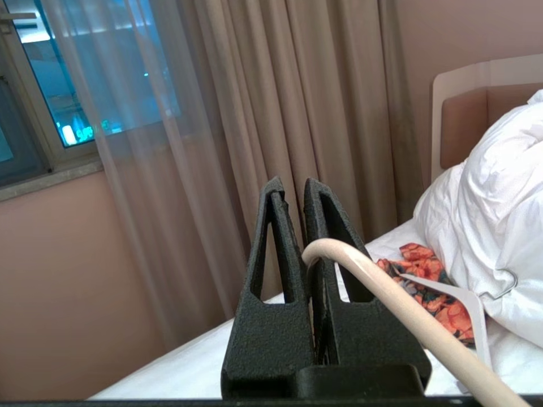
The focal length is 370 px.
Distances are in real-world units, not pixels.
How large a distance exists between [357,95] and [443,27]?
0.525 meters

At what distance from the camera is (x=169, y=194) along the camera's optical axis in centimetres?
162.4

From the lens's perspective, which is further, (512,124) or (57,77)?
(57,77)

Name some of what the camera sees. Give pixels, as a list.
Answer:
- hanger [415,321]

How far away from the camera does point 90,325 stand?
5.115 ft

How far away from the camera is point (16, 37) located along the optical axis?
4.375 ft

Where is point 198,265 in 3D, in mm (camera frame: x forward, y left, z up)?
(1781, 364, -309)

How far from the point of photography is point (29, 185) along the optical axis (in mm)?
1330

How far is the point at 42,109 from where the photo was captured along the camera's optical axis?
1.406 m

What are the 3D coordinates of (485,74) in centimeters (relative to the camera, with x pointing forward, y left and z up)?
(160.6, -95.5, 57.7)

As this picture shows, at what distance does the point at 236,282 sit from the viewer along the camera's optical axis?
190.2cm

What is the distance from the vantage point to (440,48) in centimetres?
184.7

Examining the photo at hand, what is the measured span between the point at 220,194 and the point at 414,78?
1263 millimetres

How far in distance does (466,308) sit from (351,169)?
1.223m

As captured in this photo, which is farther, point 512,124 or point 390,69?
point 390,69

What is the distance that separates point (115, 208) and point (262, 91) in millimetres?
831

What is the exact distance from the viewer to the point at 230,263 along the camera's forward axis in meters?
1.883

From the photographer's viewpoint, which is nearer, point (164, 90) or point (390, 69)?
point (164, 90)
